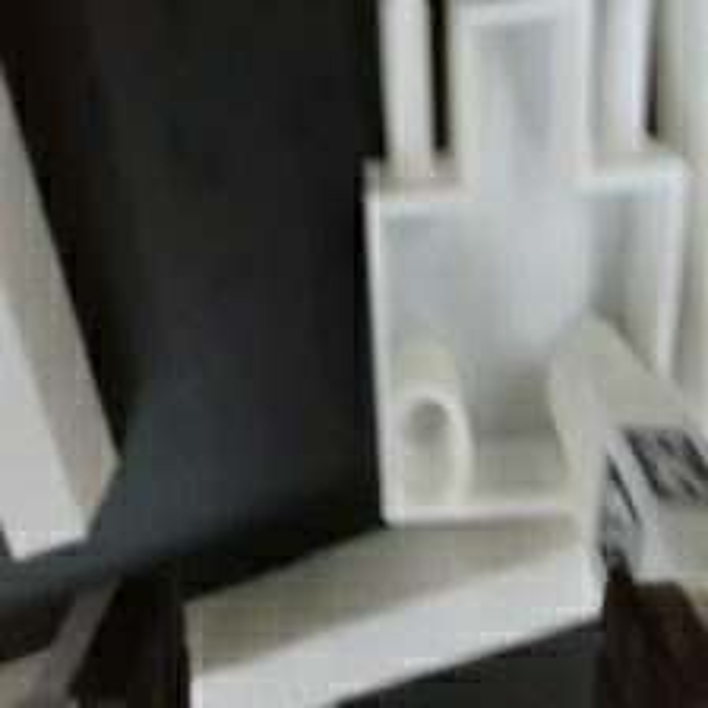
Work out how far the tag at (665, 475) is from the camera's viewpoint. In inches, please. Looks like 5.8 in.
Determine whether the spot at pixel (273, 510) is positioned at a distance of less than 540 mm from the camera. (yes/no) yes
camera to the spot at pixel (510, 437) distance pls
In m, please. I'd say 0.216 m.
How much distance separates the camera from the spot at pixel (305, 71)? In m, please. The camera is 0.181 m from the spot at pixel (305, 71).
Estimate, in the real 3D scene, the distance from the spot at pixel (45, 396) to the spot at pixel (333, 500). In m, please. My estimate is 0.115 m.
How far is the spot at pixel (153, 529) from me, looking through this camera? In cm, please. Estimated at 22.9 cm.
